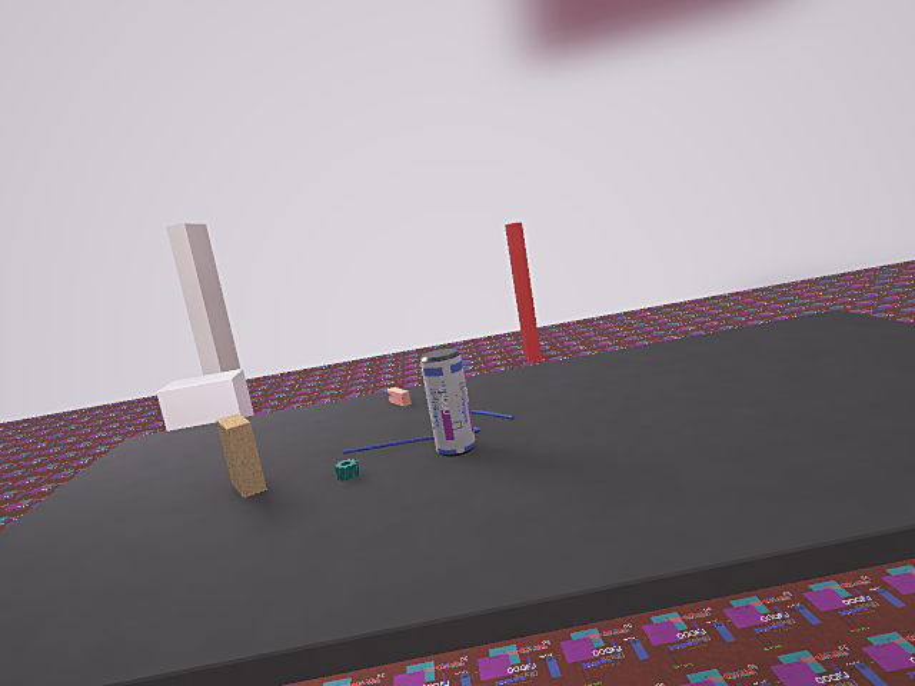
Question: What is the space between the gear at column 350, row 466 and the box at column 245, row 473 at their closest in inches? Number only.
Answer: 3.6

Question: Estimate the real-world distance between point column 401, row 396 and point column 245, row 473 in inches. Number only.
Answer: 13.5

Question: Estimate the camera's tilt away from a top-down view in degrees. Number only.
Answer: 79

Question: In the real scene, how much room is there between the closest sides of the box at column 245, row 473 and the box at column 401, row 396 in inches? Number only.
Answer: 11.7

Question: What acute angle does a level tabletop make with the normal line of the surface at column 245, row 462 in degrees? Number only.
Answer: 0

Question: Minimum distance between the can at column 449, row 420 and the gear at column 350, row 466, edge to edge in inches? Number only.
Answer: 4.1

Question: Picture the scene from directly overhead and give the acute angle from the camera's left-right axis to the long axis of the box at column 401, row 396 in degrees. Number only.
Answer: 56

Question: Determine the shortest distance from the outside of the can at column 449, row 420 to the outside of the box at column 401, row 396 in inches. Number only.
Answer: 9.3

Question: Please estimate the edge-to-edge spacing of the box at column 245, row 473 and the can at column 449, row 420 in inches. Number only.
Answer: 8.8

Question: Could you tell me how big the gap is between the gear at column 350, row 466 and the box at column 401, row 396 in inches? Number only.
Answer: 10.6

